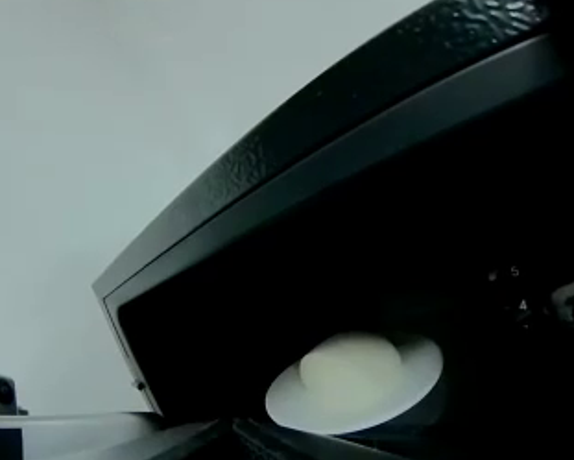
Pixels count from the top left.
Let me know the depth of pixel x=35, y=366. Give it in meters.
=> 0.376 m.
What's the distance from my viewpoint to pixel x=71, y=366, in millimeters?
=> 409 mm.
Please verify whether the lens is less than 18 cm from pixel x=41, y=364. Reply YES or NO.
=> NO.
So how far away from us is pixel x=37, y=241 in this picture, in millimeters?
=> 462 mm.
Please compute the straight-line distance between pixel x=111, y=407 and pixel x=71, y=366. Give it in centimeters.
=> 12.1 cm.
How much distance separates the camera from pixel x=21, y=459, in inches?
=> 2.1 in.
